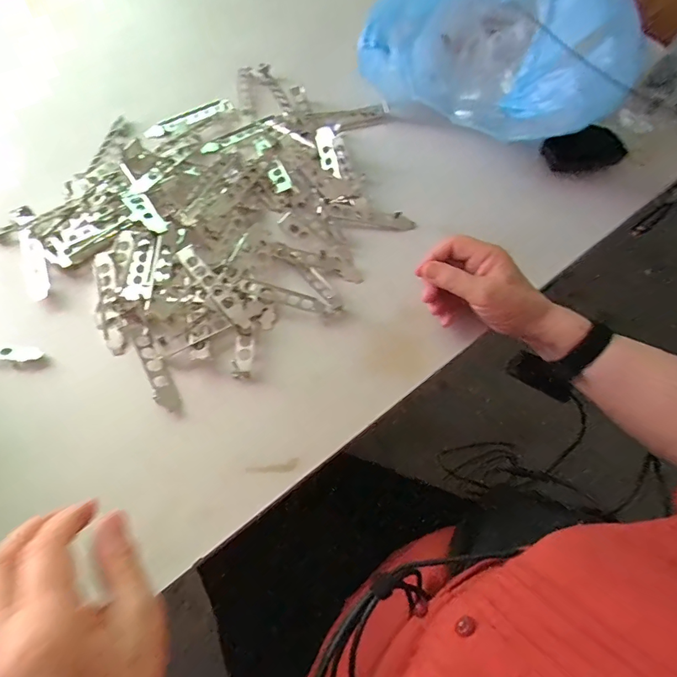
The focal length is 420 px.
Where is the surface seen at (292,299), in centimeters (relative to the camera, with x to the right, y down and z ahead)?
(-5.0, -4.3, 46.1)

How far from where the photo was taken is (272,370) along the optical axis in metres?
0.43

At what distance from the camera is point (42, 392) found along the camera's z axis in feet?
1.35

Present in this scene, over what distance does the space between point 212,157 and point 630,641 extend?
0.58 m

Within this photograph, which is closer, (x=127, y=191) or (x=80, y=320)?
(x=80, y=320)

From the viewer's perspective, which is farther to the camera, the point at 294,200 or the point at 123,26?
the point at 123,26

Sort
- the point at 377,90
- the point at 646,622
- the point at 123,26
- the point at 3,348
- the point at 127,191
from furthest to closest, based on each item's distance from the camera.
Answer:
the point at 123,26 > the point at 377,90 > the point at 127,191 > the point at 3,348 > the point at 646,622

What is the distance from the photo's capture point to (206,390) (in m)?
0.42

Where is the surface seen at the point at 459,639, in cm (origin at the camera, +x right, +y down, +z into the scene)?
(7.2, 18.1, 25.3)

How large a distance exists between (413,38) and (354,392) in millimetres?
493

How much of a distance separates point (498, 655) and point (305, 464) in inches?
8.46

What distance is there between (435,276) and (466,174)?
289 millimetres

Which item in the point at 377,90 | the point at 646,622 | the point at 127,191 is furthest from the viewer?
the point at 377,90

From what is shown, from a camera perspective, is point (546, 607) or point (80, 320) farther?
point (80, 320)

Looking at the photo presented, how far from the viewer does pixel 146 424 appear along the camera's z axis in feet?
1.33

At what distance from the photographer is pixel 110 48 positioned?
738 millimetres

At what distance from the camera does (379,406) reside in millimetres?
423

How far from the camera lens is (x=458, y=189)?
26.00 inches

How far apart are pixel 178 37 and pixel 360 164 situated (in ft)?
1.62

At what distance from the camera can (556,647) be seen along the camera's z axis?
0.736ft

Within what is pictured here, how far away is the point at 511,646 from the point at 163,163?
1.874 feet

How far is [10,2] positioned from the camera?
2.283ft

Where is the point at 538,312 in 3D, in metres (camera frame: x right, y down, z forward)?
(0.194, -0.025, 0.410)
